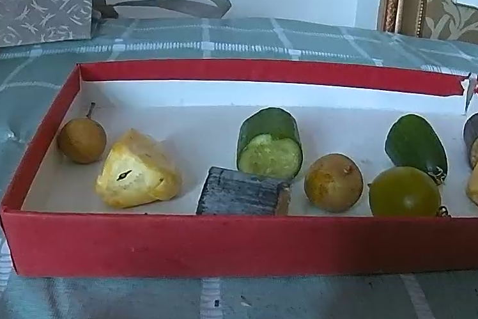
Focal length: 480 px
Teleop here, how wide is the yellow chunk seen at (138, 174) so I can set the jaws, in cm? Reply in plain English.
I'd say 3.8 cm.
